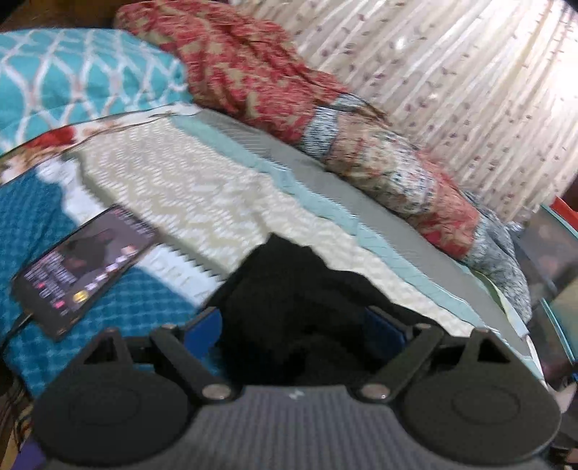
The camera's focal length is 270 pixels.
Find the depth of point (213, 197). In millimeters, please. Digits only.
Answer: 346
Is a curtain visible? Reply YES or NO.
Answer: YES
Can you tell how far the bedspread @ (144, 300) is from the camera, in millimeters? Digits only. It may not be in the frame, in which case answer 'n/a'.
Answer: 194
